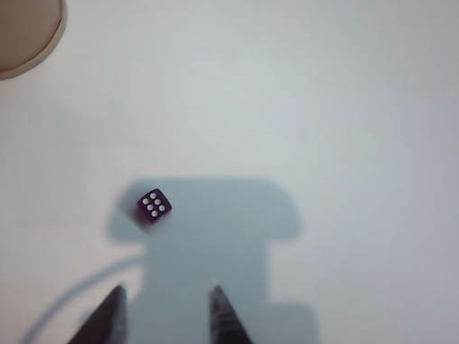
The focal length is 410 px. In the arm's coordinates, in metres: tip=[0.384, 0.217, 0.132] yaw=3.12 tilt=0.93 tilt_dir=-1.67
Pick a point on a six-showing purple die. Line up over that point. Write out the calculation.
Six-showing purple die: at (154, 205)
Where the gripper would land: (164, 286)
Error right in the image ≈ -0.007 m
Error up in the image ≈ 0.033 m
Image right, in the arm's axes = (cos(yaw), sin(yaw)) = (cos(3.12), sin(3.12)) = (-1.000, 0.022)
Image up, in the arm's axes = (-sin(yaw), cos(yaw)) = (-0.022, -1.000)
Move = error right * image right + error up * image up = -0.007 * (-1.000, 0.022) + 0.033 * (-0.022, -1.000) = (0.006, -0.033) m
Goal = tip + move = (0.384, 0.217) + (0.006, -0.033) = (0.390, 0.184) m
Distance to move = sqrt(0.006^2 + (-0.033)^2) = 0.034 m
Already lined up (within 0.02 m)? 0.034 >= 0.02, so no
